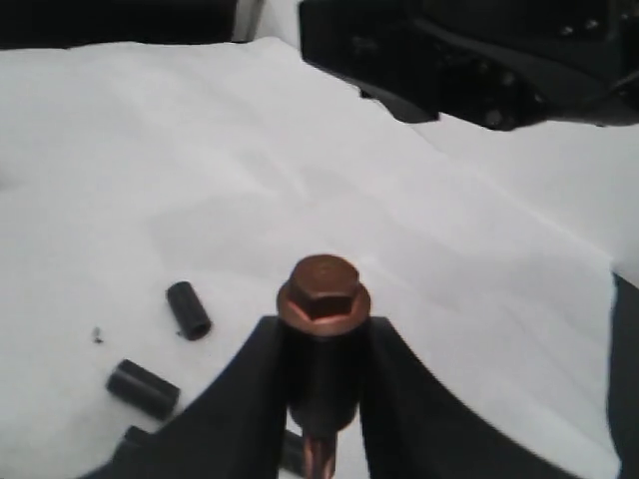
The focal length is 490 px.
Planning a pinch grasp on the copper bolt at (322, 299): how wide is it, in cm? 1.7 centimeters.
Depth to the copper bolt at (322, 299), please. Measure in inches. 3.8 inches.
